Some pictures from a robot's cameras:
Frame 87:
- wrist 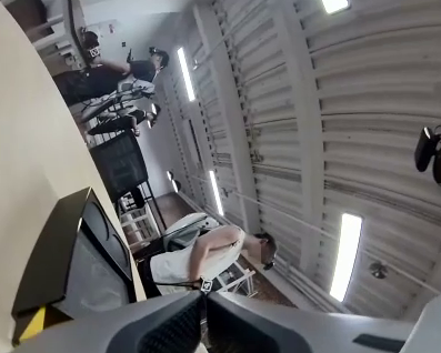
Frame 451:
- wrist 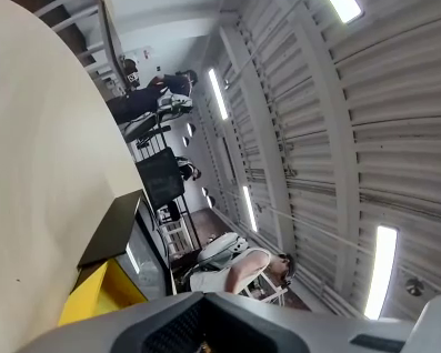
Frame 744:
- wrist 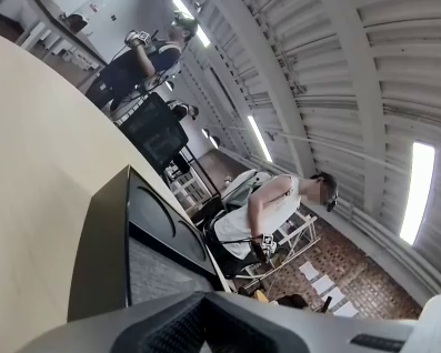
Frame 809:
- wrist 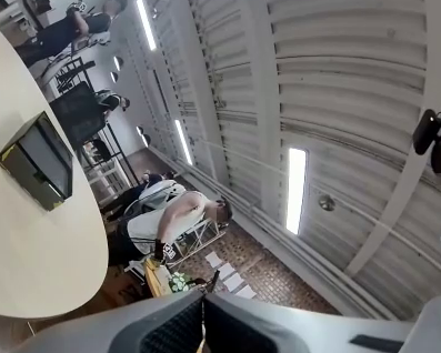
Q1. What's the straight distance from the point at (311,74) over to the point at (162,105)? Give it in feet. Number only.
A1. 13.0

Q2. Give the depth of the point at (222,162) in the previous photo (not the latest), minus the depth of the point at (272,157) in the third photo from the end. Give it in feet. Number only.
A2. 5.6

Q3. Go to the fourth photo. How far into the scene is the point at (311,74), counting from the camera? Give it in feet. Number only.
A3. 5.3

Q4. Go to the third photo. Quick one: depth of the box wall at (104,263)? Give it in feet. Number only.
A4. 0.3

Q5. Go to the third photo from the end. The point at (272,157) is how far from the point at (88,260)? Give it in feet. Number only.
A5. 10.6

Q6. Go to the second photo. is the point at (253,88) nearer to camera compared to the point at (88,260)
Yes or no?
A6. no

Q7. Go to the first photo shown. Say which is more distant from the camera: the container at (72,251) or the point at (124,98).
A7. point at (124,98)

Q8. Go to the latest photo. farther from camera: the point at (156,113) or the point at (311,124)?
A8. point at (156,113)

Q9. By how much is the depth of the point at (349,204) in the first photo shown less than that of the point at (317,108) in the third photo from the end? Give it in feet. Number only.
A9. 1.0

